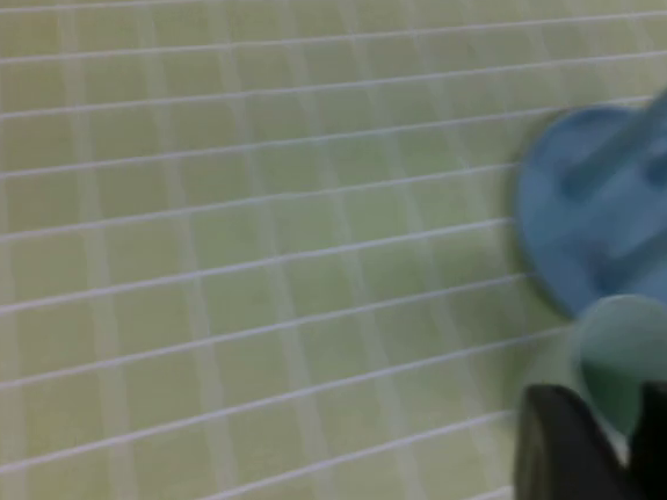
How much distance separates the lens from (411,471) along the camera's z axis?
36.4 centimetres

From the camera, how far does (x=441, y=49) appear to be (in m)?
0.50

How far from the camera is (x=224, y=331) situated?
0.37 metres

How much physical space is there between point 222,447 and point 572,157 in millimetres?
302

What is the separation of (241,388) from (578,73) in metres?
0.34

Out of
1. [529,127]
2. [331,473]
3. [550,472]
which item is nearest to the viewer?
[550,472]

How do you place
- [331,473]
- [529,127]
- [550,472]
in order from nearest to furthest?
[550,472] < [331,473] < [529,127]

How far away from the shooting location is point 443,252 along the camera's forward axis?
0.43 meters

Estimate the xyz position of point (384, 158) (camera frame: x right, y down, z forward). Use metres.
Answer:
(0.032, -0.058, 0.445)

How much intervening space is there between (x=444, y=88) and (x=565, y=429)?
41.3 cm

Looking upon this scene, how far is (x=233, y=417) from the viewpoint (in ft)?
1.16

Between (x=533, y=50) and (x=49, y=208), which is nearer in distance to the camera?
(x=49, y=208)

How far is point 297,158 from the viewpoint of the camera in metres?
0.43

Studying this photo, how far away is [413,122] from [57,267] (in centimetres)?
23.6

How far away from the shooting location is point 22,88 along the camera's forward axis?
0.41 meters

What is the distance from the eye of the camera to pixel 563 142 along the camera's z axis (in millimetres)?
483

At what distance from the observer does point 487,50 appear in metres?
0.51

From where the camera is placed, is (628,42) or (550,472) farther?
(628,42)

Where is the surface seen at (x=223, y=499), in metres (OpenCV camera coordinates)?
(-0.052, 0.118, 0.336)

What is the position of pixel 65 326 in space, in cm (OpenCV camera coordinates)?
(-13.2, 3.8, 35.3)

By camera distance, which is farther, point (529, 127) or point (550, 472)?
point (529, 127)

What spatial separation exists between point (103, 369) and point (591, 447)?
0.30m

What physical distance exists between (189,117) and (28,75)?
92mm
